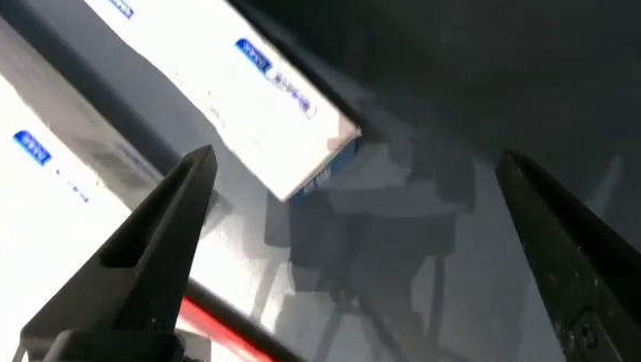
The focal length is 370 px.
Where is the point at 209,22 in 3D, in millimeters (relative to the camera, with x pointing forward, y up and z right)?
(143, 62, -43)

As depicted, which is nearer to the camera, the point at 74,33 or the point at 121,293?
the point at 121,293

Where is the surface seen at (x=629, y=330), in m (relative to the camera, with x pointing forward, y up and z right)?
(0.068, -0.028, 0.058)

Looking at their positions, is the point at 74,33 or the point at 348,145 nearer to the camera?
the point at 348,145

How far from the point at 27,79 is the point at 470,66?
0.220m

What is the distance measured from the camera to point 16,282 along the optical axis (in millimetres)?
146

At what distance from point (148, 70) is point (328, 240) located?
0.428 ft

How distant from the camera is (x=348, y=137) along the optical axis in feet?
0.455

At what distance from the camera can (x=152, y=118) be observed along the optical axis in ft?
0.634

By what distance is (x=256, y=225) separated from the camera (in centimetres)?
18.7

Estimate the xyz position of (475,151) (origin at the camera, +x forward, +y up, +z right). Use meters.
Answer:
(0.199, 0.016, 0.086)

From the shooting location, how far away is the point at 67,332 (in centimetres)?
6.5

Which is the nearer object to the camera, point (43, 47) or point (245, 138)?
point (245, 138)

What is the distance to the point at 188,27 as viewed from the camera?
144mm

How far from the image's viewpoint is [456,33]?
0.206 metres

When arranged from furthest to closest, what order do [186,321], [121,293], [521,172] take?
[186,321] > [521,172] > [121,293]

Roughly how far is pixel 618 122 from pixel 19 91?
11.92 inches

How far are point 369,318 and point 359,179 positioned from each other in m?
0.070

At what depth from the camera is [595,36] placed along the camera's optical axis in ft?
0.695

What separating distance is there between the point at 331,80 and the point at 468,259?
0.396 feet

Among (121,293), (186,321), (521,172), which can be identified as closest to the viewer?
(121,293)

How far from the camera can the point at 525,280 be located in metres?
0.193

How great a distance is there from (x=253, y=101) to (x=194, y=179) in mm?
45
